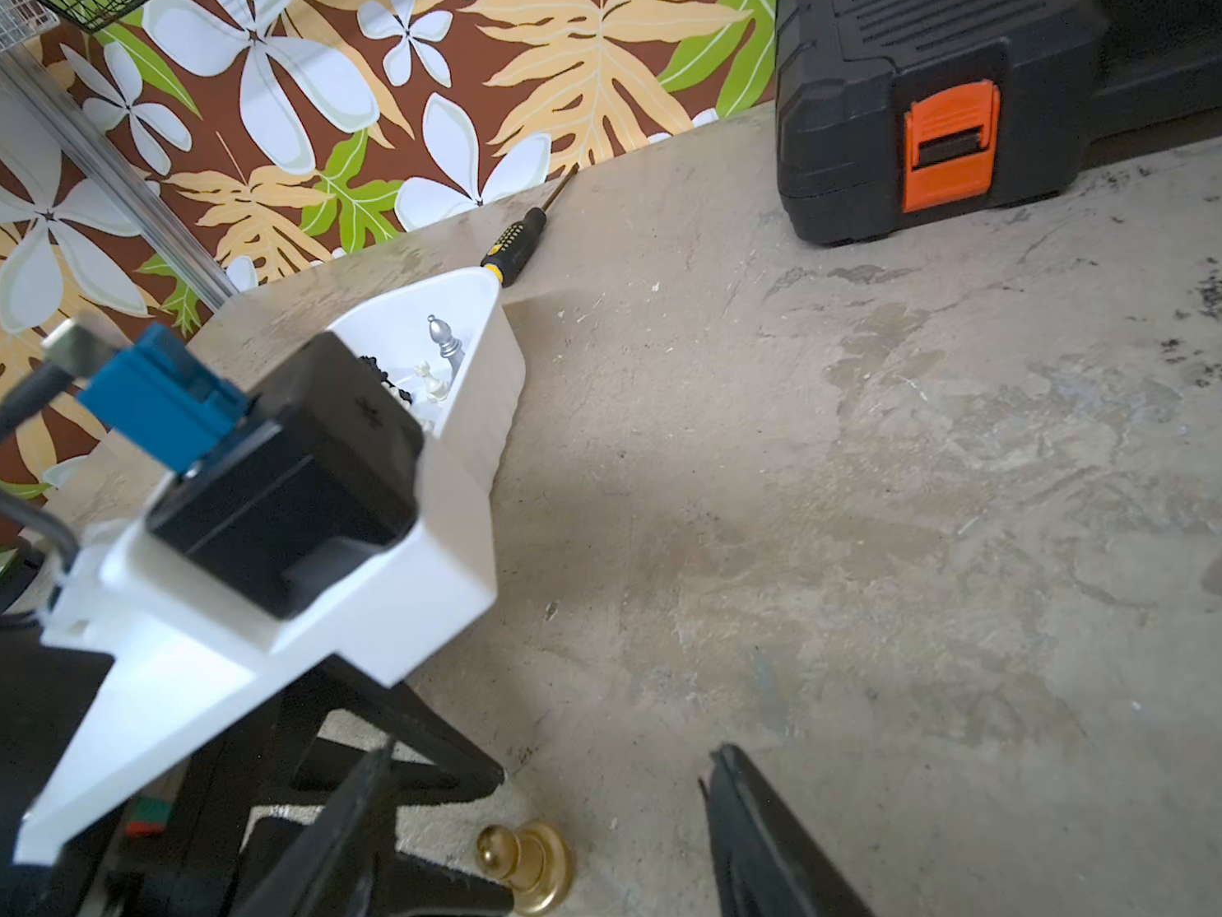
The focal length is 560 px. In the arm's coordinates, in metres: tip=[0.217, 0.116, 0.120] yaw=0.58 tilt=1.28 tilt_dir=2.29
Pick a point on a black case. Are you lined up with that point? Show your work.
Black case: pixel (1103, 49)
Where the gripper would land, going straight down: (707, 900)
Error right in the picture ≈ 0.232 m
Error up in the picture ≈ 0.252 m
Picture right, in the arm's axes = (cos(yaw), sin(yaw)) = (cos(0.58), sin(0.58)) = (0.836, 0.548)
Picture up, in the arm's axes = (-sin(yaw), cos(yaw)) = (-0.548, 0.836)
Move = error right * picture right + error up * picture up = 0.232 * (0.836, 0.548) + 0.252 * (-0.548, 0.836) = (0.056, 0.338) m
New position = tip + move = (0.217, 0.116) + (0.056, 0.338) = (0.273, 0.454) m
Distance to move = sqrt(0.056^2 + 0.338^2) = 0.343 m
Lined up (within 0.02 m)? 0.343 >= 0.02, so no
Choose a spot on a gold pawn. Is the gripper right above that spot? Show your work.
Gold pawn: pixel (527, 859)
Where the gripper would land, going straight down: (707, 900)
Error right in the picture ≈ -0.052 m
Error up in the picture ≈ 0.010 m
Picture right, in the arm's axes = (cos(yaw), sin(yaw)) = (cos(0.58), sin(0.58)) = (0.836, 0.548)
Picture up, in the arm's axes = (-sin(yaw), cos(yaw)) = (-0.548, 0.836)
Move = error right * picture right + error up * picture up = -0.052 * (0.836, 0.548) + 0.010 * (-0.548, 0.836) = (-0.049, -0.020) m
New position = tip + move = (0.217, 0.116) + (-0.049, -0.020) = (0.168, 0.096) m
Distance to move = sqrt((-0.049)^2 + (-0.020)^2) = 0.053 m
Lined up (within 0.02 m)? 0.053 >= 0.02, so no
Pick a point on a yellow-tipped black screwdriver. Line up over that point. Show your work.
Yellow-tipped black screwdriver: pixel (511, 252)
Where the gripper would land, going straight down: (707, 900)
Error right in the picture ≈ -0.078 m
Error up in the picture ≈ 0.407 m
Picture right, in the arm's axes = (cos(yaw), sin(yaw)) = (cos(0.58), sin(0.58)) = (0.836, 0.548)
Picture up, in the arm's axes = (-sin(yaw), cos(yaw)) = (-0.548, 0.836)
Move = error right * picture right + error up * picture up = -0.078 * (0.836, 0.548) + 0.407 * (-0.548, 0.836) = (-0.288, 0.298) m
New position = tip + move = (0.217, 0.116) + (-0.288, 0.298) = (-0.071, 0.414) m
Distance to move = sqrt((-0.288)^2 + 0.298^2) = 0.414 m
Lined up already (within 0.02 m)? 0.414 >= 0.02, so no
